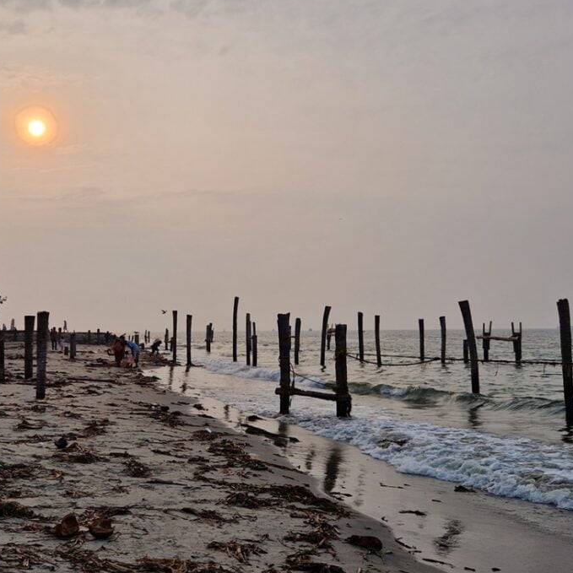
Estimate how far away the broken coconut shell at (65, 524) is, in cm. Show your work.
Edges: (53, 527), (80, 527)
Physical size ≈ 21.3 cm
Size in the image = 80 − 53 = 27 px
Focal length ≈ 580 px
Distance = focal length × physical size / size in the image = 580 × 21.3 / 27 = 457.6 cm
